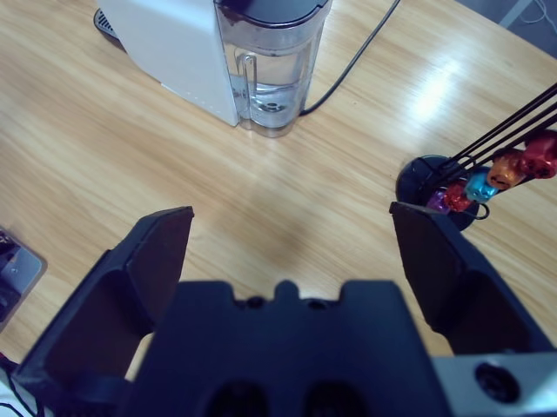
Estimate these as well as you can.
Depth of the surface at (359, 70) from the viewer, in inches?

About 15.3 in.

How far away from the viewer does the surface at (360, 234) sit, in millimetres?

About 331 mm.

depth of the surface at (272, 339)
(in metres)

Maybe 0.047 m.

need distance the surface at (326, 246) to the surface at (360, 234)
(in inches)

About 1.8 in.

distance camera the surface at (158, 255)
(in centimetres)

It's about 8.7 cm away.

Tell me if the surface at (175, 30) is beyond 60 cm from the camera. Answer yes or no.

No

